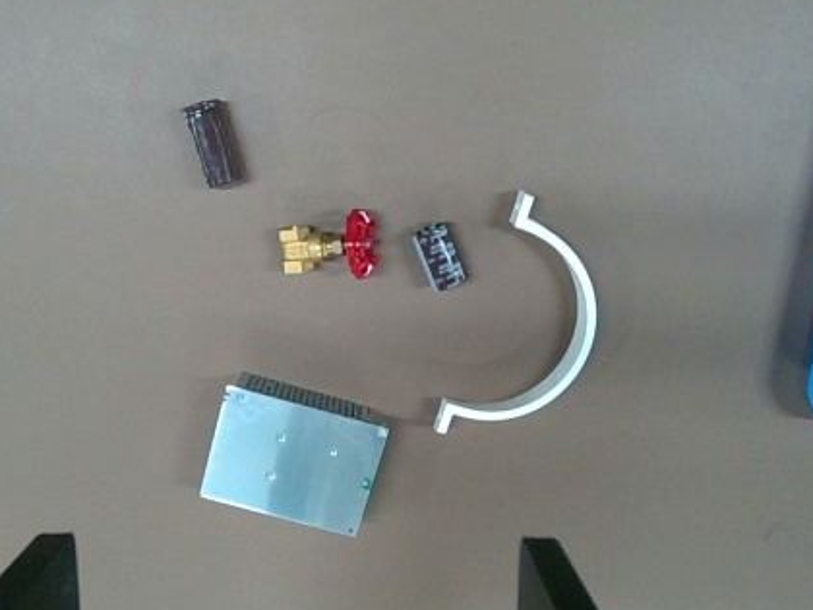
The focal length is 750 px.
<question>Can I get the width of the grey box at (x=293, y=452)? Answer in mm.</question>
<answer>129mm.</answer>
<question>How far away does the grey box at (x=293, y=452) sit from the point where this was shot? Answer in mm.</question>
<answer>586mm.</answer>
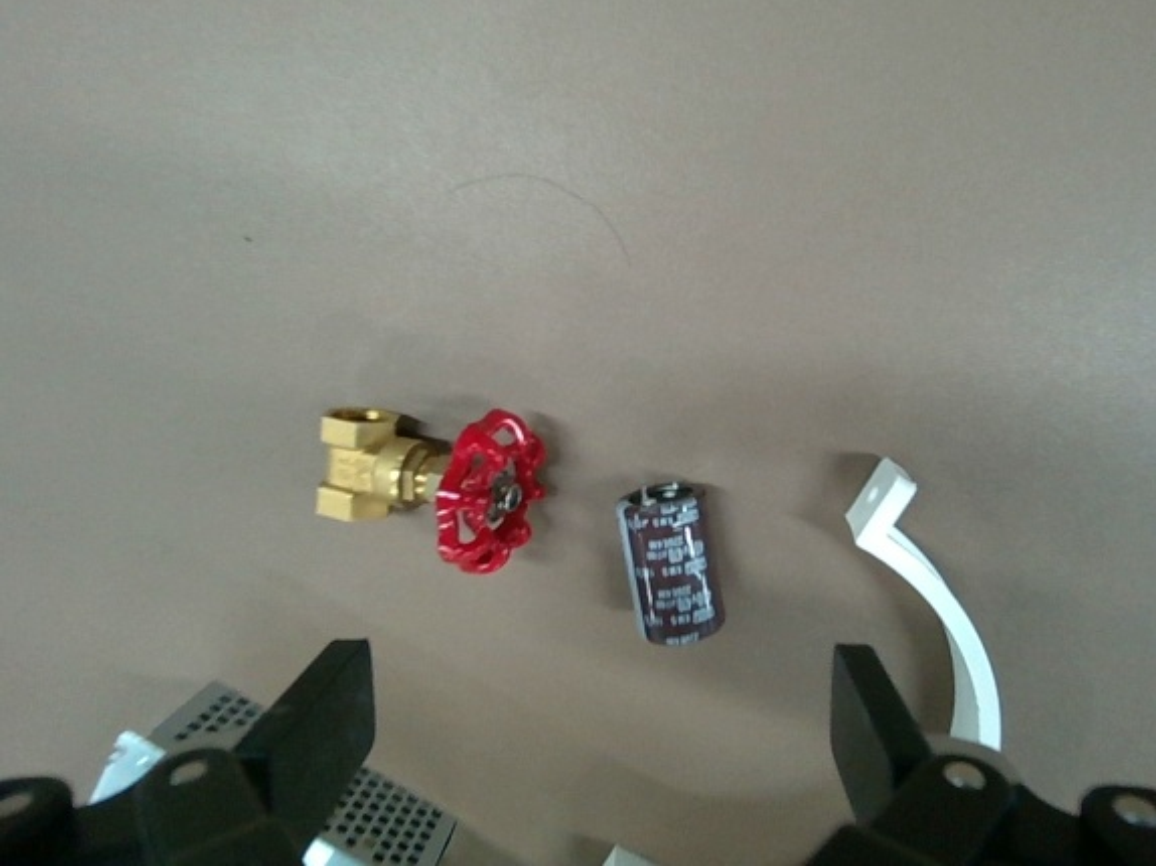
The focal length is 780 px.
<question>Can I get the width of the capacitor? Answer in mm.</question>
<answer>27mm.</answer>
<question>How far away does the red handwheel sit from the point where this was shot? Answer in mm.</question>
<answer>236mm.</answer>
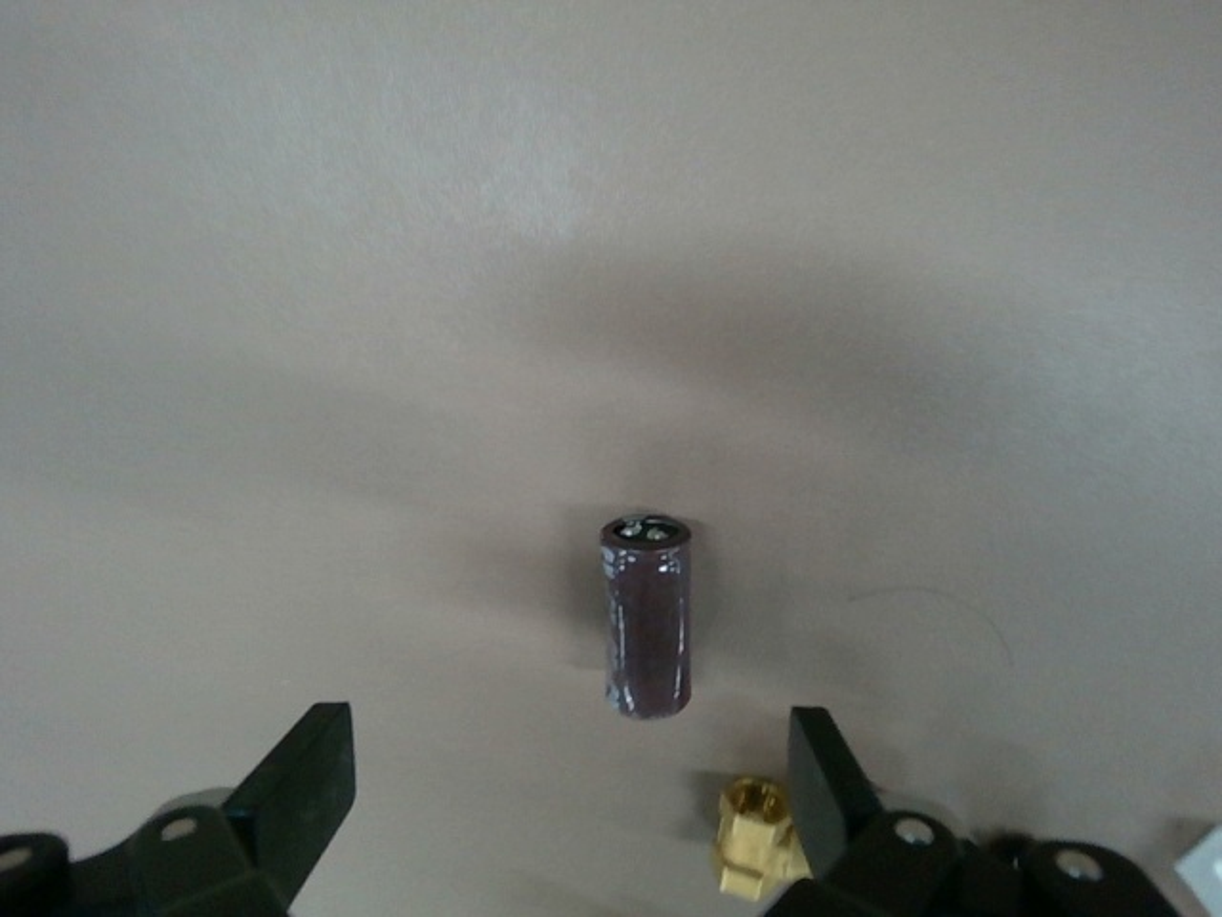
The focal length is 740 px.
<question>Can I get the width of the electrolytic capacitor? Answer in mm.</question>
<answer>25mm.</answer>
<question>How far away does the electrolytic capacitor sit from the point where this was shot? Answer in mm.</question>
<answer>229mm.</answer>
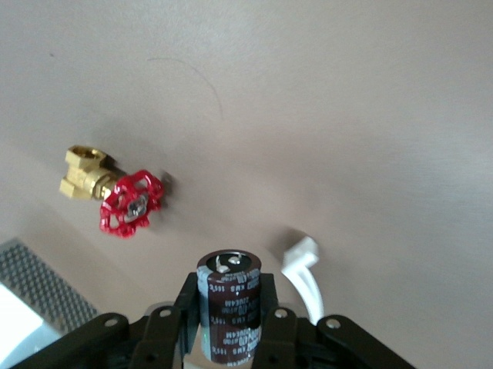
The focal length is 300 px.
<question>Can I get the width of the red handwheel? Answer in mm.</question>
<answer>47mm.</answer>
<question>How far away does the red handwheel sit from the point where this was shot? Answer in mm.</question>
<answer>194mm.</answer>
